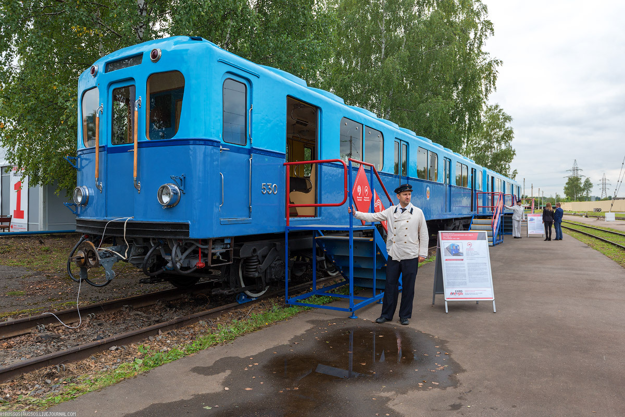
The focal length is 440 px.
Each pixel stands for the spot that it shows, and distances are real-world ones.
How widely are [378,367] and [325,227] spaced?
257 centimetres

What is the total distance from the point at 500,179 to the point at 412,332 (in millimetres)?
25740

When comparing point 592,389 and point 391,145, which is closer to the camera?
point 592,389

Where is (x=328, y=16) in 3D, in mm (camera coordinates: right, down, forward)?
(600, -7017, 15906)

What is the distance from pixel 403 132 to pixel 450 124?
14.0 meters

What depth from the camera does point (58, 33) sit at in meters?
14.8

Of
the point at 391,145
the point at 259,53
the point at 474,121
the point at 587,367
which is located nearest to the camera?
the point at 587,367

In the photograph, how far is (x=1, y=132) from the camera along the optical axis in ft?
44.2

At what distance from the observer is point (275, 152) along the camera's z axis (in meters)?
6.74

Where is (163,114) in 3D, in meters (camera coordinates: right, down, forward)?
(-1.99, -1.26, 5.84)

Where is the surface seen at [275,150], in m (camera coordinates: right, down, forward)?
(-0.57, -0.89, 6.73)

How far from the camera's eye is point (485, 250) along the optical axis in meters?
7.21

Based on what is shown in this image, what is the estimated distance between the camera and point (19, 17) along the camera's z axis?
12.3 meters

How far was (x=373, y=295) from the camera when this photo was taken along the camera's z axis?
764 cm

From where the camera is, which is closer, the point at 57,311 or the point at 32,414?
the point at 32,414

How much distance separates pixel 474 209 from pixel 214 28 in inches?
565

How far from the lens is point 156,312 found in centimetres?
672

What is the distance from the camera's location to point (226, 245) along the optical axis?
5.99 meters

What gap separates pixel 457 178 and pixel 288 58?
8.09 meters

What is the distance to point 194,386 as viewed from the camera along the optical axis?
13.2ft

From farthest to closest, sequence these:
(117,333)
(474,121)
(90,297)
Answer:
1. (474,121)
2. (90,297)
3. (117,333)

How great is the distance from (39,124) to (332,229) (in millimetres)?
10846
